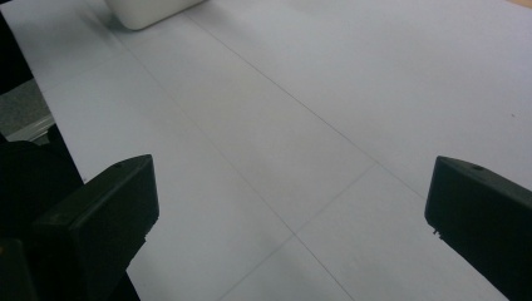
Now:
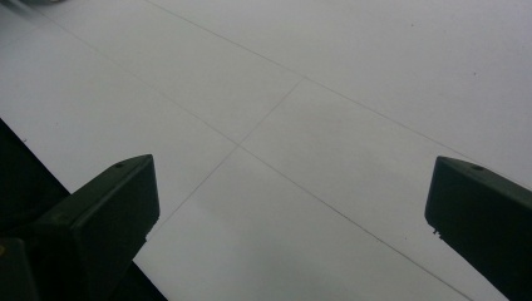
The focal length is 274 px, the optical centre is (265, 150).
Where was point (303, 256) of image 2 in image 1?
out of view
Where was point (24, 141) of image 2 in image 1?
[83, 178]
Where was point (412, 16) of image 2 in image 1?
[512, 104]
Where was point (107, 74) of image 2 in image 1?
[169, 118]
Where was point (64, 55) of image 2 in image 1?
[133, 89]
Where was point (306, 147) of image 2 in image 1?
[369, 253]
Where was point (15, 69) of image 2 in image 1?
[88, 97]
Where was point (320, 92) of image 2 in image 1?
[392, 183]
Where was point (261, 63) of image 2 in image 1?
[329, 134]
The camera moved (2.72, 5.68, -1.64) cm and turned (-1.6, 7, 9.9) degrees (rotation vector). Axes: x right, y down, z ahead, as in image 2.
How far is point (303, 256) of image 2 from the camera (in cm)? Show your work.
Match in image 1: out of view, so can't triangulate
Depth ≈ 17.4 cm
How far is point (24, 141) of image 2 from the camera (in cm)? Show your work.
Match in image 1: (83, 178)
Lens distortion: small
With the camera's turn undone = (83, 178) rotated by (1.6, -7, -9.9) degrees = (39, 209)
Parallax in y = 209 - 141 = 68 px
Pixels from centre = 209 - 150 = 59 px
Depth = (focal length * move down - pixels from centre * move ahead) / parallax = (274 * 5.68 - 59 * (-1.64)) / 68 = (1556.32 - (-96.76)) / 68 = 1653.08 / 68 = 24.3 cm
